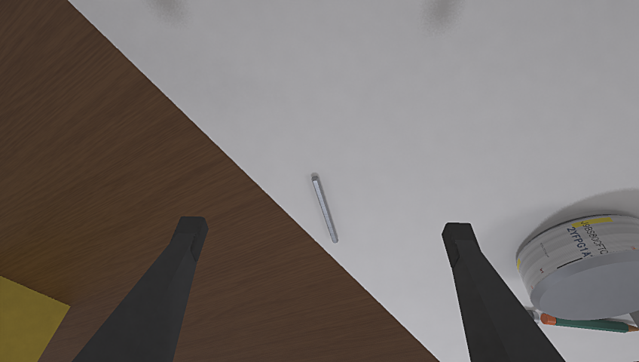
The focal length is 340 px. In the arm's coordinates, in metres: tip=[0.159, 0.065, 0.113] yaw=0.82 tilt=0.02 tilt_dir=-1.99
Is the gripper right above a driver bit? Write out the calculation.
Driver bit: at (325, 208)
Going straight down, the gripper lands at: (329, 123)
Offset right in the image ≈ -0.001 m
Offset up in the image ≈ -0.064 m
Image right, in the arm's axes = (cos(yaw), sin(yaw)) = (cos(0.82), sin(0.82)) = (0.682, 0.731)
Image up, in the arm's axes = (-sin(yaw), cos(yaw)) = (-0.731, 0.682)
Move = offset right × image right + offset up × image up = -0.001 × (0.682, 0.731) + (-0.064) × (-0.731, 0.682) = (0.046, -0.044) m
Goal = tip + move = (0.159, 0.065) + (0.046, -0.044) = (0.205, 0.021) m
Distance to move = √(0.046² + (-0.044)²) = 0.064 m
Lined up (within 0.02 m)? 0.064 ≥ 0.02, so no
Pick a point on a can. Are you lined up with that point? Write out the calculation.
Can: at (584, 268)
Going straight down, the gripper lands at: (329, 123)
Offset right in the image ≈ 0.154 m
Offset up in the image ≈ -0.075 m
Image right, in the arm's axes = (cos(yaw), sin(yaw)) = (cos(0.82), sin(0.82)) = (0.682, 0.731)
Image up, in the arm's axes = (-sin(yaw), cos(yaw)) = (-0.731, 0.682)
Move = offset right × image right + offset up × image up = 0.154 × (0.682, 0.731) + (-0.075) × (-0.731, 0.682) = (0.160, 0.061) m
Goal = tip + move = (0.159, 0.065) + (0.160, 0.061) = (0.319, 0.126) m
Distance to move = √(0.160² + 0.061²) = 0.171 m
Lined up (within 0.02 m)? 0.171 ≥ 0.02, so no
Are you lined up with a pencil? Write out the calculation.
Pencil: at (589, 324)
Going straight down, the gripper lands at: (329, 123)
Offset right in the image ≈ 0.243 m
Offset up in the image ≈ -0.208 m
Image right, in the arm's axes = (cos(yaw), sin(yaw)) = (cos(0.82), sin(0.82)) = (0.682, 0.731)
Image up, in the arm's axes = (-sin(yaw), cos(yaw)) = (-0.731, 0.682)
Move = offset right × image right + offset up × image up = 0.243 × (0.682, 0.731) + (-0.208) × (-0.731, 0.682) = (0.318, 0.036) m
Goal = tip + move = (0.159, 0.065) + (0.318, 0.036) = (0.477, 0.101) m
Distance to move = √(0.318² + 0.036²) = 0.320 m
Lined up (within 0.02 m)? 0.320 ≥ 0.02, so no
